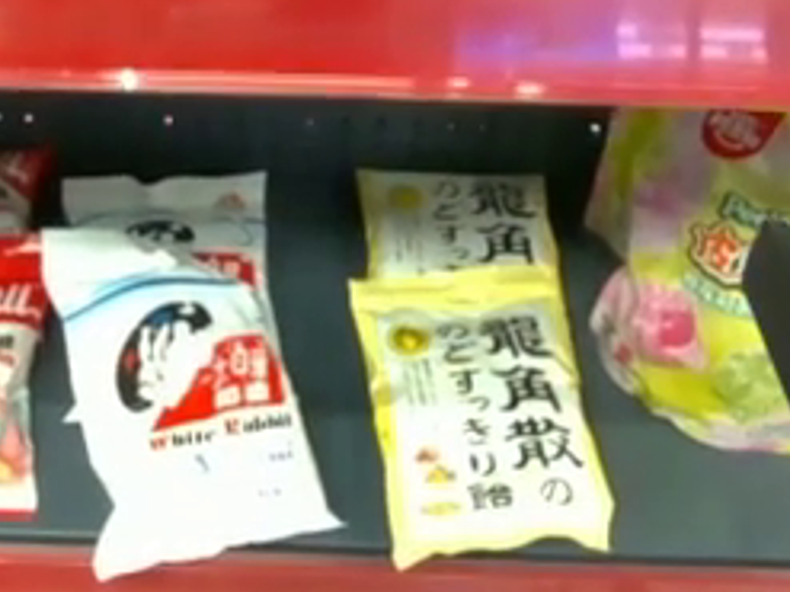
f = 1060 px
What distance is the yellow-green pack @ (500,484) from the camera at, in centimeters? 50.1 centimeters, roughly.
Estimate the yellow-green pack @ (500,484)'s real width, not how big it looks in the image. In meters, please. I'd put it at 0.102 meters.
